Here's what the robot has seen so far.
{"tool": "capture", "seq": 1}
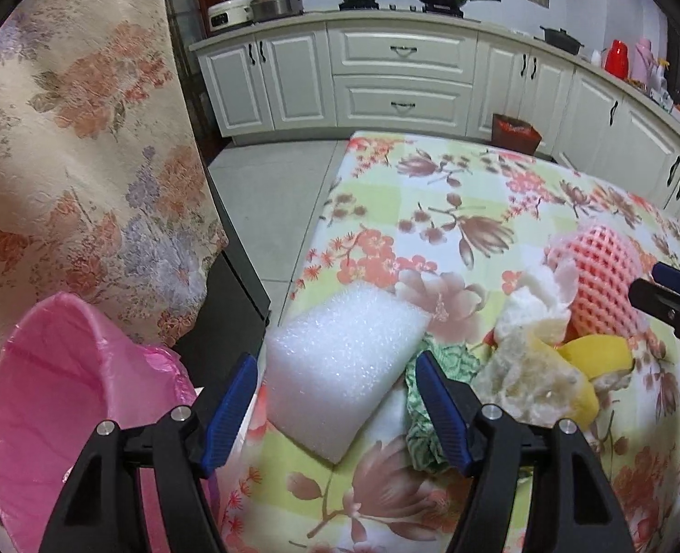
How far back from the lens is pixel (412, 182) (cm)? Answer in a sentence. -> Relative to the camera, pixel (412, 182) sits at a depth of 27.7 centimetres.
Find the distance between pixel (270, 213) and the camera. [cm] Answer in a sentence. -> From the lens, pixel (270, 213) is about 121.0 centimetres away.
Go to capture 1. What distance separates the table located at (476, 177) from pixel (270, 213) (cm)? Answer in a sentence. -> Taking depth into account, the table located at (476, 177) and pixel (270, 213) are 105.1 centimetres apart.
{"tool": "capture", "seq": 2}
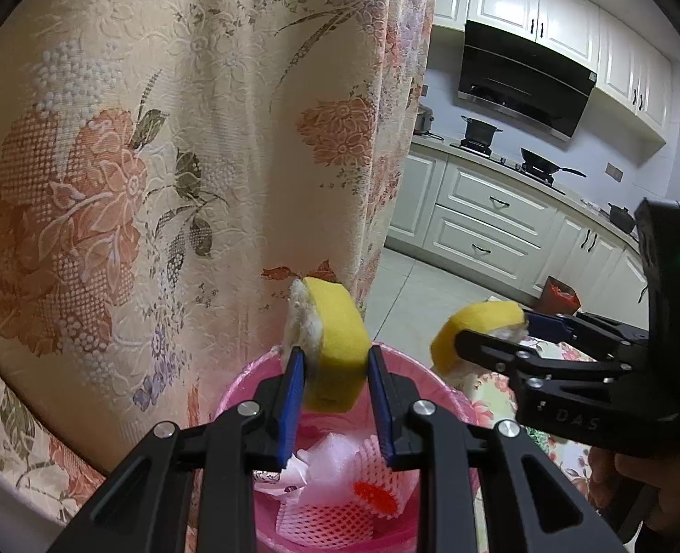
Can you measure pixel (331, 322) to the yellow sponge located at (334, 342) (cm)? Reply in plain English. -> Straight-line distance, pixel (331, 322) to the yellow sponge located at (334, 342): 0.9 centimetres.
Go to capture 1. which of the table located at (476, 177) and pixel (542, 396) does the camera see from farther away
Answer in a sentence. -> Of the table located at (476, 177) and pixel (542, 396), the one farther from the camera is the table located at (476, 177).
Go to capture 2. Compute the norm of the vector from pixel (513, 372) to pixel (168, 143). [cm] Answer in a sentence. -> From pixel (513, 372) to pixel (168, 143) it is 21.0 centimetres.
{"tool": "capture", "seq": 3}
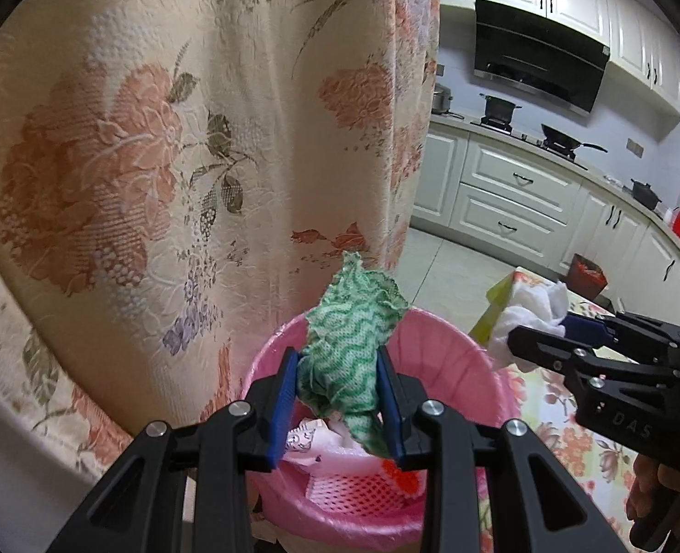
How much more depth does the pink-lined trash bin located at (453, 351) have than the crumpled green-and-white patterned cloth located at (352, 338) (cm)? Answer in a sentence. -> Subtracting the depth of the crumpled green-and-white patterned cloth located at (352, 338) from that of the pink-lined trash bin located at (453, 351) gives 17.1 centimetres.
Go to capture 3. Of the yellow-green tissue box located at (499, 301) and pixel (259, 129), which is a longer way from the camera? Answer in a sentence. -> Given the yellow-green tissue box located at (499, 301) and pixel (259, 129), the farther one from the lens is the yellow-green tissue box located at (499, 301).
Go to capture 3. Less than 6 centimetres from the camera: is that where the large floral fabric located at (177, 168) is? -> No
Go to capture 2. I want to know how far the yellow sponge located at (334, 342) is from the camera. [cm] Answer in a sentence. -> Relative to the camera, the yellow sponge located at (334, 342) sits at a depth of 11.5 centimetres.
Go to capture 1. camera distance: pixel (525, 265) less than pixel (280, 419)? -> No
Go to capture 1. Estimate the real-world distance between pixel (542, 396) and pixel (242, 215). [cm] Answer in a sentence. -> The distance from pixel (542, 396) to pixel (242, 215) is 129.5 centimetres.
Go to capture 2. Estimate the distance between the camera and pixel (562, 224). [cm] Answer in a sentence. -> Pixel (562, 224) appears at a camera distance of 129.2 centimetres.
